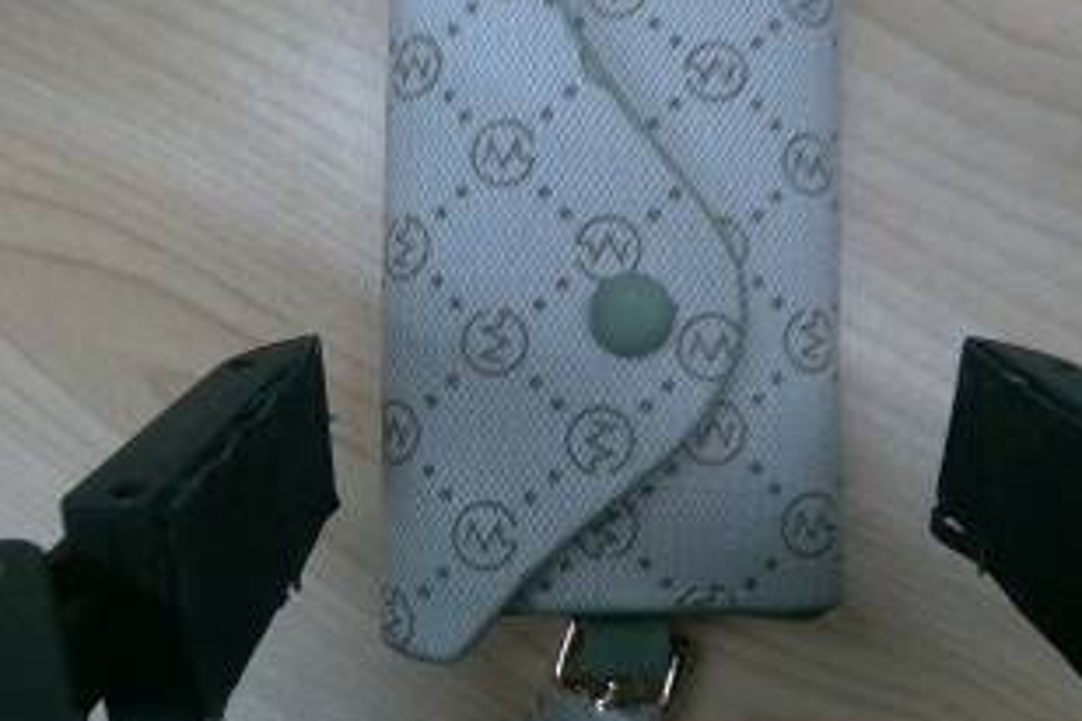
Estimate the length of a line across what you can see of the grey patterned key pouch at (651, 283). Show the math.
Actual size: about 6.1 cm
Edges: (386, 283), (835, 283)
Size in pixels = 835 - 386 = 449 px
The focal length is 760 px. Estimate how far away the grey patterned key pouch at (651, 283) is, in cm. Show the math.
Distance = focal length * actual size / size in pixels = 760 * 6.1 / 449 = 10.3 cm
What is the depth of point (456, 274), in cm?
9.9
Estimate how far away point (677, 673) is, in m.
0.113
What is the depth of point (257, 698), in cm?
11.9
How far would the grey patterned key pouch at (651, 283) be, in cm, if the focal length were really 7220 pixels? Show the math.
Distance = focal length * actual size / size in pixels = 7220 * 6.1 / 449 = 98.1 cm
